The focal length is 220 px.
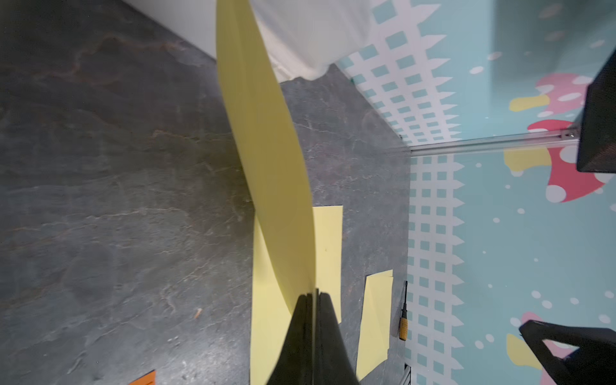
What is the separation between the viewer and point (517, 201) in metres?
0.651

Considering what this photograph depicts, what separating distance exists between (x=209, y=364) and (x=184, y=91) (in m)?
0.226

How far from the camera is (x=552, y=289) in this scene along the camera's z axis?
1.910 feet

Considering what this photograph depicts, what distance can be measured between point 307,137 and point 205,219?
0.576ft

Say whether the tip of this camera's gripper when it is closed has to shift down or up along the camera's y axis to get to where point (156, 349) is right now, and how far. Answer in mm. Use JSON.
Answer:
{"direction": "down", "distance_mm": 65}

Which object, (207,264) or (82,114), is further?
(207,264)

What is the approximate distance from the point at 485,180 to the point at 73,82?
0.923 m

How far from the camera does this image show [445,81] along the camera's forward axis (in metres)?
0.453

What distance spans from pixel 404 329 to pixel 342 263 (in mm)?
437

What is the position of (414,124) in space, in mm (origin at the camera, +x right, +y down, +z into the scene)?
(318, -179, 659)

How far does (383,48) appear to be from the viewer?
38.2 centimetres

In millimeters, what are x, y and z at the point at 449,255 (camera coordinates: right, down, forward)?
(473, 220, 735)

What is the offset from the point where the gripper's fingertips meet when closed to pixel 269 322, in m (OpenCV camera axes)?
(-0.049, 0.097, 0.155)

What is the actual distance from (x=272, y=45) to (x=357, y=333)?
1.566 ft

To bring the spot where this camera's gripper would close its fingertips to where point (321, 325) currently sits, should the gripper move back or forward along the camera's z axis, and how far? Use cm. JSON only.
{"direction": "back", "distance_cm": 2.2}

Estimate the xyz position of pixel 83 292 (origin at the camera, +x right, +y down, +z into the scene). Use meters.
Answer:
(-0.141, 0.061, 0.133)

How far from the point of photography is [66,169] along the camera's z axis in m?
0.128

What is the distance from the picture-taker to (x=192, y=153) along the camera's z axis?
184 millimetres

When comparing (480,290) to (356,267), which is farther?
(480,290)

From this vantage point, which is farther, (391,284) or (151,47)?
(391,284)

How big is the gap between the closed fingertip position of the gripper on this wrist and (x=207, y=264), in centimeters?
13.6

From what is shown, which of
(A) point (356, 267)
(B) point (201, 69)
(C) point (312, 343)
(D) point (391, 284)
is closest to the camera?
(C) point (312, 343)

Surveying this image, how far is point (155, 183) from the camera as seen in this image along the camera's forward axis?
0.163m

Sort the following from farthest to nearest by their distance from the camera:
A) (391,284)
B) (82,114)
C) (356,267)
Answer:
(391,284), (356,267), (82,114)

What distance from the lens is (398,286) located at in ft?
2.160

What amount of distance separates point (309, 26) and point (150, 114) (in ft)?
0.431

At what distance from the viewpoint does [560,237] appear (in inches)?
23.13
